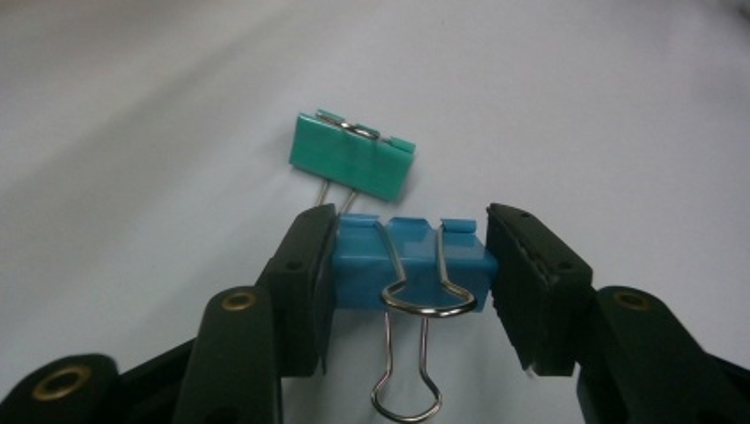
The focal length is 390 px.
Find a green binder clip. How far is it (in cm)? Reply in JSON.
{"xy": [349, 159], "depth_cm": 13.4}
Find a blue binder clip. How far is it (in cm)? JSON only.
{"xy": [363, 280], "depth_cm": 8.9}
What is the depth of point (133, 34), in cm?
15.9
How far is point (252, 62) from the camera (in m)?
0.165
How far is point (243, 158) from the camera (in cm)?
14.0
